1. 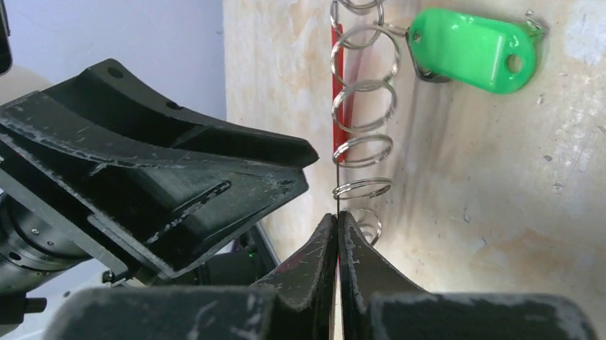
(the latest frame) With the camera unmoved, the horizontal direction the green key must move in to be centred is left.
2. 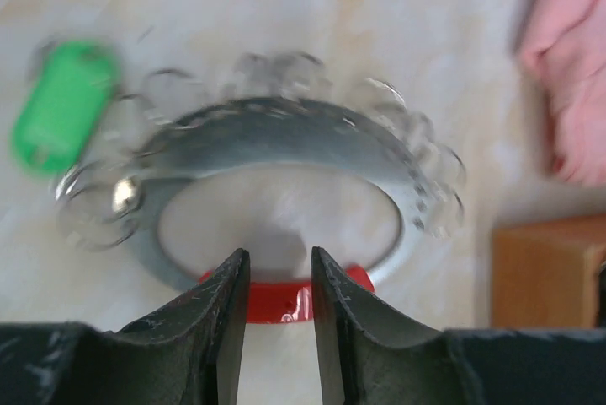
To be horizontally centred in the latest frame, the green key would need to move right.
